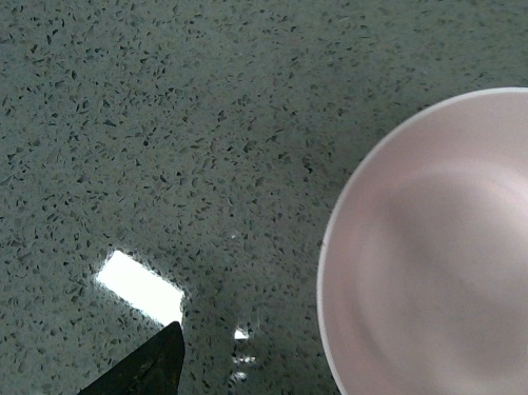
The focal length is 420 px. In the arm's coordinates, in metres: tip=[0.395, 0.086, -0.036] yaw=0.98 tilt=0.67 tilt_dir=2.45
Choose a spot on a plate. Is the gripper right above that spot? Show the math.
Plate: at (495, 217)
Spot straight below the gripper: (339, 329)
Gap right in the picture: about 0.068 m
Gap up in the picture: about 0.041 m
Picture right, in the arm's axes = (cos(yaw), sin(yaw)) = (cos(0.98), sin(0.98)) = (0.557, 0.830)
Picture up, in the arm's axes = (-sin(yaw), cos(yaw)) = (-0.830, 0.557)
Move = gap right * picture right + gap up * picture up = 0.068 * (0.557, 0.830) + 0.041 * (-0.830, 0.557) = (0.004, 0.079) m
New position = tip + move = (0.395, 0.086) + (0.004, 0.079) = (0.399, 0.165) m
Distance to move = sqrt(0.004^2 + 0.079^2) = 0.079 m
Lined up (within 0.02 m)? 0.079 >= 0.02, so no
